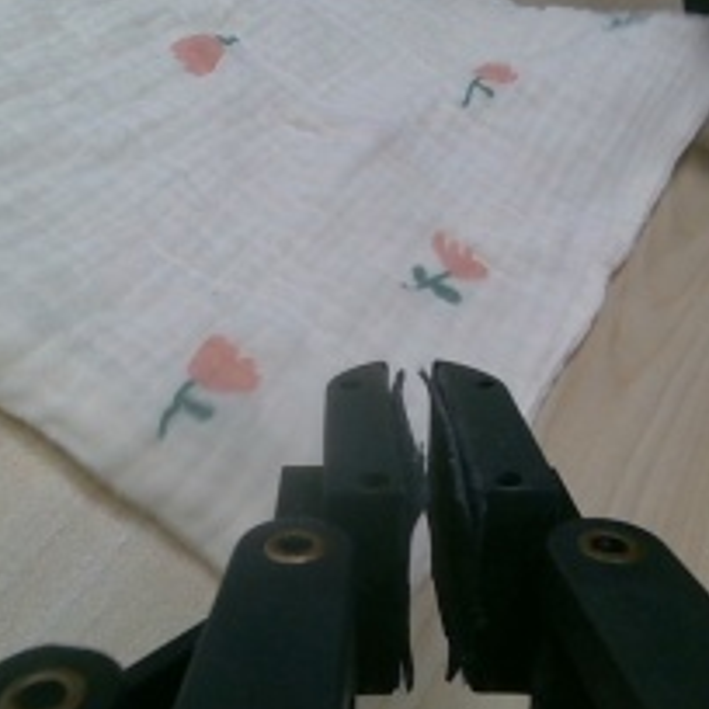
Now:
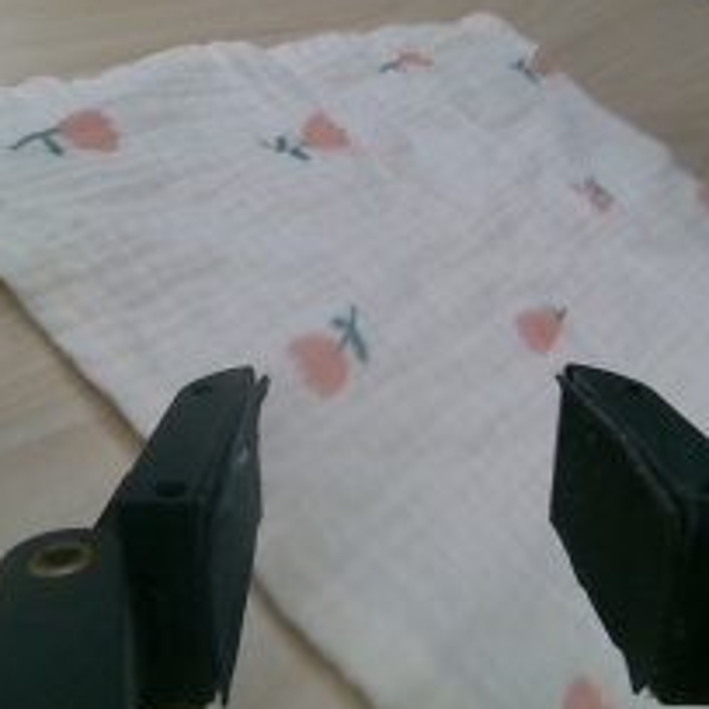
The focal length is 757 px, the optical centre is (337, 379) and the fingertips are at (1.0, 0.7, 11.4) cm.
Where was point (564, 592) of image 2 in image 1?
[207, 274]
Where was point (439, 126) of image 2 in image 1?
out of view
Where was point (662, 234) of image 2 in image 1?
out of view
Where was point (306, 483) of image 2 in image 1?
out of view
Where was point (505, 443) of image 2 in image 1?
[148, 151]
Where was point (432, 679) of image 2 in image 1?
[23, 342]
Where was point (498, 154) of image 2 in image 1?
out of view
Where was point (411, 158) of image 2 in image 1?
out of view
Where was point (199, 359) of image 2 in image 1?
out of view
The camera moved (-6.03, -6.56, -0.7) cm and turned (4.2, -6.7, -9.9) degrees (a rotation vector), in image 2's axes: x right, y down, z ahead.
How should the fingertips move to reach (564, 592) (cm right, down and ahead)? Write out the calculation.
Same point in image 1: (207, 274)
Lens distortion: small
With the camera's turn undone = (207, 274) rotated by (-4.2, 6.7, 9.9) degrees = (312, 318)
Disparity in y = 318 - 592 = -274 px
Pixels from centre = 318 - 379 = -61 px
Depth = (focal length × move down - pixels from centre × move ahead) / disparity = (757 × (-6.56) - (-61) × (-0.7)) / (-274) = (-4965.92 - 42.7) / (-274) = -5008.62 / (-274) = 18.3 cm
Right of the camera = (x - centre x) × depth / focal length = (564 - 337) × 18.3 / 757 = 5.5 cm
Down from the camera = (y - centre y) × depth / focal length = (592 - 379) × 18.3 / 757 = 5.1 cm
From the fingertips = (right, down, depth) - fingertips = (5.5, 5.1, 18.3) - (1.0, 0.7, 11.4) = (4.5, 4.4, 6.9) cm
Between the fingers? no
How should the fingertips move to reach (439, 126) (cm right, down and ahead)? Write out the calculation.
Same point in image 1: out of view, so can't triangulate
Estimated depth ≈ 28.6 cm
Right of the camera = (x - centre x) × depth / focal length = (439 - 337) × 28.6 / 757 = 3.9 cm
Down from the camera = (y - centre y) × depth / focal length = (126 - 379) × 28.6 / 757 = -9.6 cm
From the fingertips = (right, down, depth) - fingertips = (3.9, -9.6, 28.6) - (1.0, 0.7, 11.4) = (2.9, -10.3, 17.2) cm
Between the fingers? no
